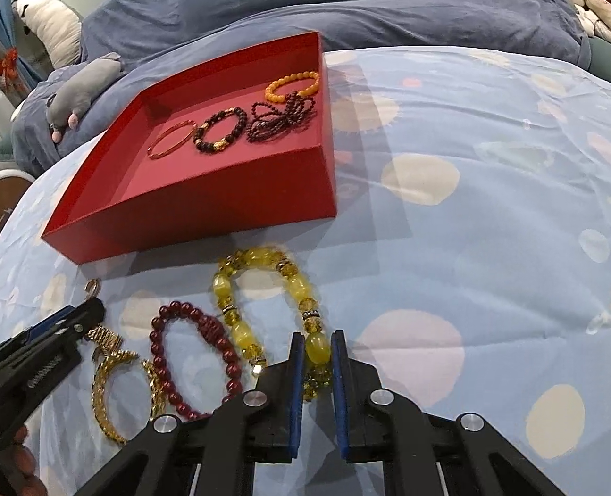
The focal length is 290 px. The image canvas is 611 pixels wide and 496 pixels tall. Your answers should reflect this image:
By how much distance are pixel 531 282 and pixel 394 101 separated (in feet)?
0.604

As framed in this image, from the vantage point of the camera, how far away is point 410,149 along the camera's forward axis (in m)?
0.181

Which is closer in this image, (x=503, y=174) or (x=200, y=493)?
(x=200, y=493)

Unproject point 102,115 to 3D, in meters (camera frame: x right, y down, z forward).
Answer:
(-0.719, -0.484, 0.773)

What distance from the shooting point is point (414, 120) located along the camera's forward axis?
0.200m

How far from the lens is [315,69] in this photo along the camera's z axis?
289mm

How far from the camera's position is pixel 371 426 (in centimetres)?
6.5

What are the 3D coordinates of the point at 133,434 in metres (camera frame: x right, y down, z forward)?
(-0.098, 0.101, 0.117)

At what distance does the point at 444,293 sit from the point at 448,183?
0.239 feet

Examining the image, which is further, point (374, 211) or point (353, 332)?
point (374, 211)

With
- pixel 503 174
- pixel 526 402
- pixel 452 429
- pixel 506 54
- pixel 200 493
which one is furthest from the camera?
pixel 506 54

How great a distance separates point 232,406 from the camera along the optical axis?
0.232ft

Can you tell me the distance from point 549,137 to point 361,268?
0.654ft

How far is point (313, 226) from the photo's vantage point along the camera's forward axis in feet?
0.535

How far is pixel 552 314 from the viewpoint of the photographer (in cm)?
10.0

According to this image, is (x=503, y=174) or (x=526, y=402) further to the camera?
(x=503, y=174)

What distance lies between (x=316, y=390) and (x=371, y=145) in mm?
159

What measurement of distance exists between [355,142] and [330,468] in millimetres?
197

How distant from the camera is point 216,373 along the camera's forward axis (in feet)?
0.422

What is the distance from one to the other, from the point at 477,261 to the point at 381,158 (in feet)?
0.304

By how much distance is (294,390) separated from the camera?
0.081 m

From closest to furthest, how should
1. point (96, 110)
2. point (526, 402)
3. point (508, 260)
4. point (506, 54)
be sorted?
1. point (526, 402)
2. point (508, 260)
3. point (506, 54)
4. point (96, 110)

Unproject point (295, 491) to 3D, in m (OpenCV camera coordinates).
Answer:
(-0.006, 0.100, 0.090)
